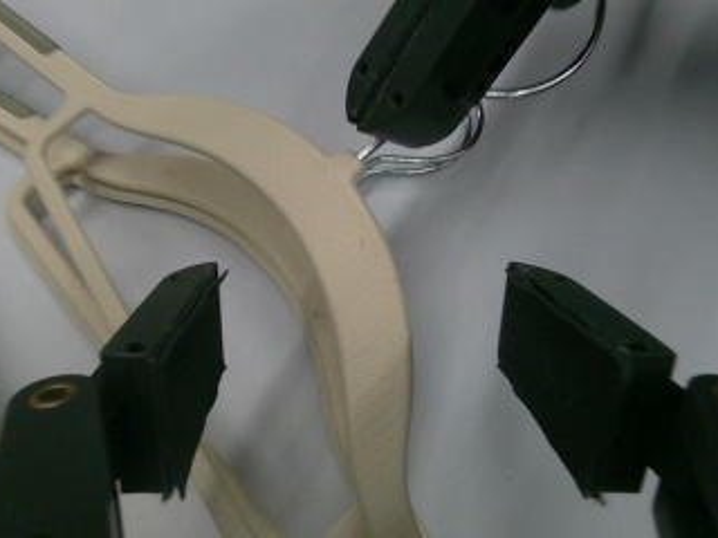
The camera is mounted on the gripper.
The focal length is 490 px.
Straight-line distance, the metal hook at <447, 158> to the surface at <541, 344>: one hundred one millimetres.
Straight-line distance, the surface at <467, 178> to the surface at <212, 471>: one hundred twenty-five millimetres.
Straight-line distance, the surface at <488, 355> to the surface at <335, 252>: sixty-one millimetres.
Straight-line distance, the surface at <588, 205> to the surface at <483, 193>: thirty-five millimetres.
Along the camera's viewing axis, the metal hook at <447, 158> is one hundred seventy-six millimetres out.
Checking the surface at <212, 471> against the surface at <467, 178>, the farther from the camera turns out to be the surface at <467, 178>.
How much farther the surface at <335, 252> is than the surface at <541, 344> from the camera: twenty-six millimetres.
